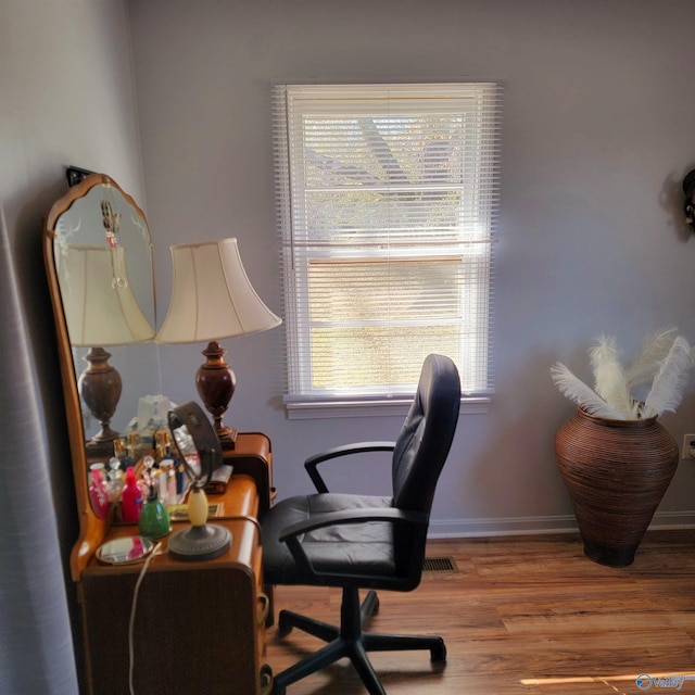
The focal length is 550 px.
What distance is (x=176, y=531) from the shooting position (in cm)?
139

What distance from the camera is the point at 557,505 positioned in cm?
261

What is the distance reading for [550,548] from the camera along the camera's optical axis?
2.49 m

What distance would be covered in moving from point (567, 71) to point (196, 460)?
2136mm

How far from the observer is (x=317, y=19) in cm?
219

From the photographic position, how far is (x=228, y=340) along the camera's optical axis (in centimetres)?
238

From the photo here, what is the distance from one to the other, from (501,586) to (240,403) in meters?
1.33

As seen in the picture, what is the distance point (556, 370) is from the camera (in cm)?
247

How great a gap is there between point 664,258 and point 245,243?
6.08 ft

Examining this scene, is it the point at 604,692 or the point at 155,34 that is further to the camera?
the point at 155,34

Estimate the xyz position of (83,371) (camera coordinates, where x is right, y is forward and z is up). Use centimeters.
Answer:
(-68, 140, -6)

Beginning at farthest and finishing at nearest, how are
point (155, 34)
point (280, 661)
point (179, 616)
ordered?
point (155, 34)
point (280, 661)
point (179, 616)

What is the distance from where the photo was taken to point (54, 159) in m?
1.44

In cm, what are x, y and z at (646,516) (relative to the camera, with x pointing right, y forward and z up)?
(124, 227, -70)

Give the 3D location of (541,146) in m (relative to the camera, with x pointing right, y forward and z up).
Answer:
(0.83, 2.34, 0.86)

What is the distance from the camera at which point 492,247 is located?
94.0 inches

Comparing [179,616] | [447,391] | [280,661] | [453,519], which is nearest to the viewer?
[179,616]

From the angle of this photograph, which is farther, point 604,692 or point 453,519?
point 453,519

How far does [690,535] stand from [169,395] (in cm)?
250

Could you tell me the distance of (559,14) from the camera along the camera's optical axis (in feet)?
7.37

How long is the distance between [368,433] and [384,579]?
3.21ft

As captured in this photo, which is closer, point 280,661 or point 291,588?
point 280,661

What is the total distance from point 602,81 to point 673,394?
135 centimetres
